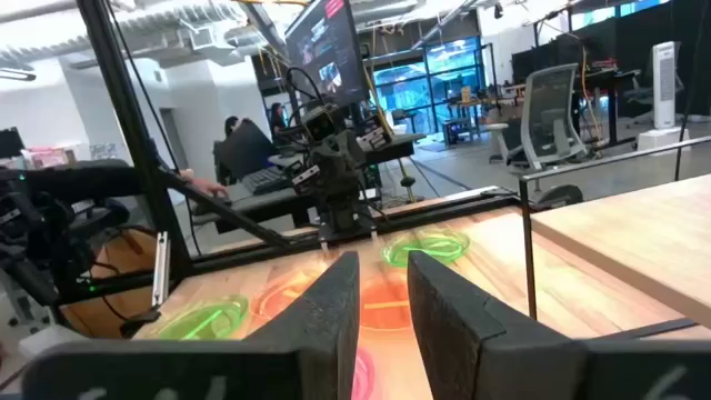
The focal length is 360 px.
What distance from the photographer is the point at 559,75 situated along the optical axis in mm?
2419

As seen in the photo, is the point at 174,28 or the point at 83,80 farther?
the point at 174,28

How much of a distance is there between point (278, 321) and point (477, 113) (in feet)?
19.410

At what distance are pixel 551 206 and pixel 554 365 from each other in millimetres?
723

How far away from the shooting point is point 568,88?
249.3 cm

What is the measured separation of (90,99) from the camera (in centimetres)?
406.6

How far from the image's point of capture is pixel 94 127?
4067mm

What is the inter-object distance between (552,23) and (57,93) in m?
6.120

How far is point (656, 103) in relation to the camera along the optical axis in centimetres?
383.1

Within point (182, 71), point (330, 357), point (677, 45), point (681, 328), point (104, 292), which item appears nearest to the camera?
point (330, 357)

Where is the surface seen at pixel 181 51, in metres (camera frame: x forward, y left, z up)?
(4.860, 2.332, 2.068)

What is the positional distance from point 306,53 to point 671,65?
428.5cm

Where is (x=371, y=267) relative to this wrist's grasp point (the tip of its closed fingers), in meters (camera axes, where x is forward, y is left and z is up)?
(0.515, -0.022, -0.092)

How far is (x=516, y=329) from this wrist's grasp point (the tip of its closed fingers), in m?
0.051

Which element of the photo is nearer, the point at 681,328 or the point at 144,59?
the point at 681,328

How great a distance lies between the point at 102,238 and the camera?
1145 millimetres

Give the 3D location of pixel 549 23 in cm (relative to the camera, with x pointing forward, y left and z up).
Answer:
(482.0, -266.2, 243.2)

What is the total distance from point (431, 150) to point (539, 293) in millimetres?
5382

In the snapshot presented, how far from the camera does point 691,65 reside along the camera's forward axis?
3.984m

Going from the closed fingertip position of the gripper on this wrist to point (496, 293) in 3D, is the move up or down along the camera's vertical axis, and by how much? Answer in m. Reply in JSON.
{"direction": "down", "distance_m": 0.099}

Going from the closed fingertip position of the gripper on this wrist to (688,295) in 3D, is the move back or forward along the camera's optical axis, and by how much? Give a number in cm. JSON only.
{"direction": "forward", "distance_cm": 6.1}

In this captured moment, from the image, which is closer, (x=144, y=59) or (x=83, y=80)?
(x=83, y=80)

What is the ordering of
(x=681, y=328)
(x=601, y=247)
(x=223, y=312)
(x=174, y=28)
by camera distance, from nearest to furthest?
(x=601, y=247)
(x=681, y=328)
(x=223, y=312)
(x=174, y=28)

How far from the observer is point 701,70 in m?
3.943

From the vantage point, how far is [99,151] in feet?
9.497

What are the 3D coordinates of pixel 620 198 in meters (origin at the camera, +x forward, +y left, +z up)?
(0.300, -0.225, 0.004)

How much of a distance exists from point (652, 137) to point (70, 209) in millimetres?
4982
